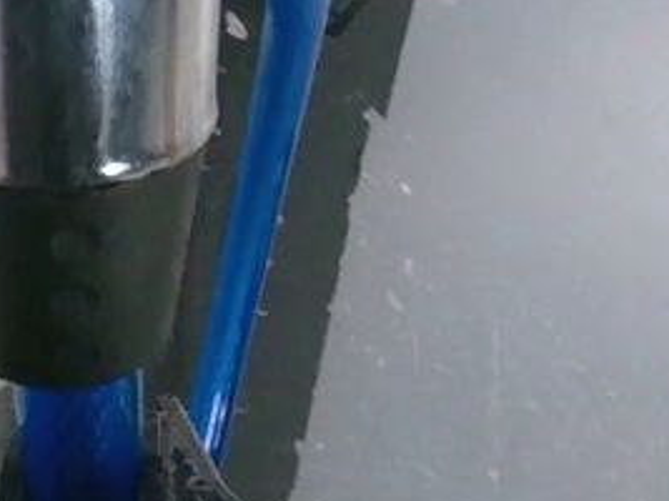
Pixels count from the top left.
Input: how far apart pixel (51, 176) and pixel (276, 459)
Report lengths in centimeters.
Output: 32.7 cm
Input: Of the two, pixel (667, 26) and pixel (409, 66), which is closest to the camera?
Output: Pixel (409, 66)
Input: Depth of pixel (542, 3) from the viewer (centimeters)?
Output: 59.6 cm
